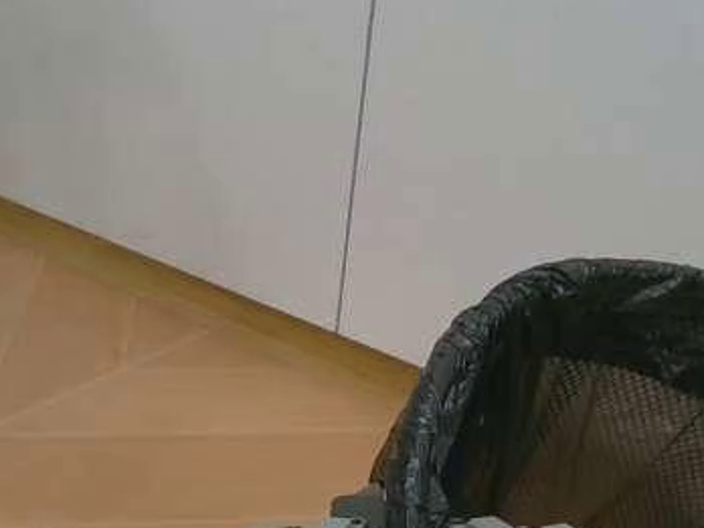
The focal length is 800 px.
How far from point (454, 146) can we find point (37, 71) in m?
0.632

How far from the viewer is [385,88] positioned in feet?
2.603

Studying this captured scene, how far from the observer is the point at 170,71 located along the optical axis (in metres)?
0.952

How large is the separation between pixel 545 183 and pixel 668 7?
17.3 cm

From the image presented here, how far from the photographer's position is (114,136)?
3.403 ft

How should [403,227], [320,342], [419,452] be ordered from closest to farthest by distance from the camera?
[419,452] < [403,227] < [320,342]

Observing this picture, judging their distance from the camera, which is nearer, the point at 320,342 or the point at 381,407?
the point at 381,407

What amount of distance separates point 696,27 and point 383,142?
1.003 ft

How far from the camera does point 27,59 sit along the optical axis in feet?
3.602

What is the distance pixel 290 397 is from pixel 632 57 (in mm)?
508

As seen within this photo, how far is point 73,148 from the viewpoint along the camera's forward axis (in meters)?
1.093

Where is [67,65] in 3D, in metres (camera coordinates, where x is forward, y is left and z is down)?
(1.055, 0.369, -0.256)

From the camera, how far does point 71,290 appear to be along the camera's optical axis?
3.619 feet

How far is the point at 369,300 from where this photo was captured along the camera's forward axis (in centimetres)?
87.1

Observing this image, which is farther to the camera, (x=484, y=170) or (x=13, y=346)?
(x=13, y=346)

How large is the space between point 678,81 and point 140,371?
64.4 centimetres

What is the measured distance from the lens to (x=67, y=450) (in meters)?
0.775

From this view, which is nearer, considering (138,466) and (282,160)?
(138,466)

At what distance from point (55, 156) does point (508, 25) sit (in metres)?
0.689

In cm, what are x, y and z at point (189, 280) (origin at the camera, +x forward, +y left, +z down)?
(110.3, 22.4, 2.3)

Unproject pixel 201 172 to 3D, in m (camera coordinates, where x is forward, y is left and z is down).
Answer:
(0.967, 0.180, -0.108)

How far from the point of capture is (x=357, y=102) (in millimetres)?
816

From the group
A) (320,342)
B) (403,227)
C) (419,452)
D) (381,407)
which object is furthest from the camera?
(320,342)
